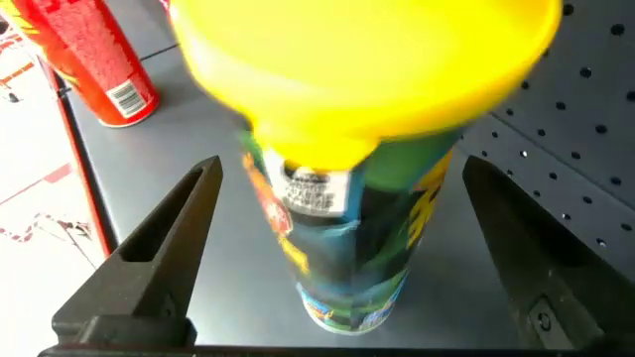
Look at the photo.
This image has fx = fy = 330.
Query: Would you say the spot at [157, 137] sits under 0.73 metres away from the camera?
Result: yes
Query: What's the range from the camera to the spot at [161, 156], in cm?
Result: approx. 30.9 centimetres
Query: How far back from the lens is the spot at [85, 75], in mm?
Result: approx. 280 millimetres
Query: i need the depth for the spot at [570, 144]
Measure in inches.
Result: approx. 8.3 inches
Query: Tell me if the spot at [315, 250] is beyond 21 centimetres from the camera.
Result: no
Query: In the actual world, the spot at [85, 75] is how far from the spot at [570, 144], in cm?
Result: approx. 37.4 centimetres
